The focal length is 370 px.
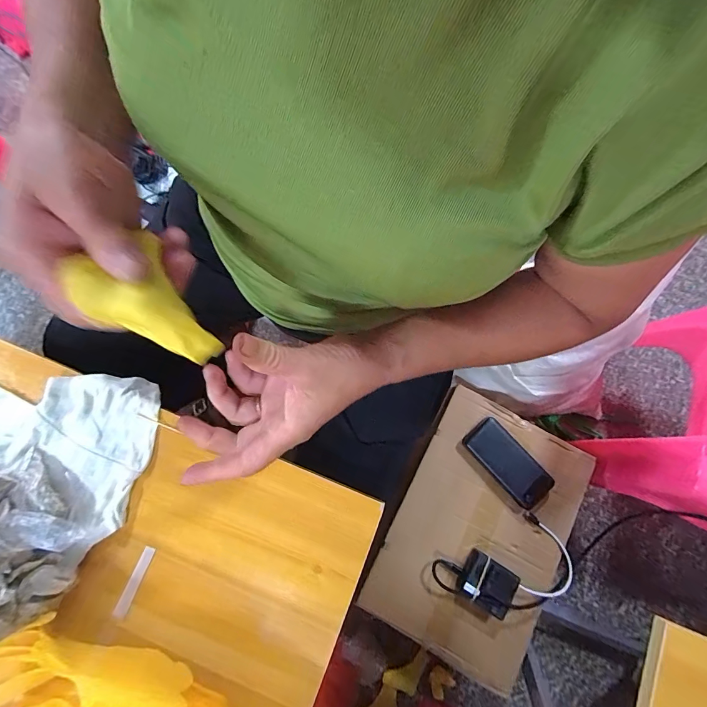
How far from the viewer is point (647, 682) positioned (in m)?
0.289

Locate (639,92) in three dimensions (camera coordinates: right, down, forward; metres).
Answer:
(0.104, -0.095, 0.133)

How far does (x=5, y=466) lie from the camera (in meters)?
0.335

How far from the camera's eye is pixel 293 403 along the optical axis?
0.245 metres

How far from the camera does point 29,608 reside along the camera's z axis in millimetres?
293

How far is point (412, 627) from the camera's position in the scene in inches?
23.34

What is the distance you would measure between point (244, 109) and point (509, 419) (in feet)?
2.103

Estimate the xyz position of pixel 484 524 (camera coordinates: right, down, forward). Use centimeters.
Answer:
(22.9, 30.0, 63.9)

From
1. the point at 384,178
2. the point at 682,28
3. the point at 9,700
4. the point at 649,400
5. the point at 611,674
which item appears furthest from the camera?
the point at 649,400

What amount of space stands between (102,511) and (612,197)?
0.437 metres

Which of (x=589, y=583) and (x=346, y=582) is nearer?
(x=346, y=582)

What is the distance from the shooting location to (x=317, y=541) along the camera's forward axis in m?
0.337

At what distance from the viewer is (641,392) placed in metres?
0.889

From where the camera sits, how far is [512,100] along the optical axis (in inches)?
5.69

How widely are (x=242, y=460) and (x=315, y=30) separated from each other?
231 mm

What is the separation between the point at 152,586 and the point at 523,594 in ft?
1.838

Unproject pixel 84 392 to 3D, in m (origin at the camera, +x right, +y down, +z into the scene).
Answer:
(-0.258, 0.037, 0.350)

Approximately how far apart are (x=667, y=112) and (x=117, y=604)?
0.482 m

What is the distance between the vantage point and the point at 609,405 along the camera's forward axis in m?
0.868

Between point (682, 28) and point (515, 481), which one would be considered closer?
point (682, 28)

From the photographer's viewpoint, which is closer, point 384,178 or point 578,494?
point 384,178

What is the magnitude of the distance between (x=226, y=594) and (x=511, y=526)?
506 millimetres

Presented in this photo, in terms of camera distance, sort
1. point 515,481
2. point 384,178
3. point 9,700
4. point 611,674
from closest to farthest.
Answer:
1. point 384,178
2. point 9,700
3. point 515,481
4. point 611,674
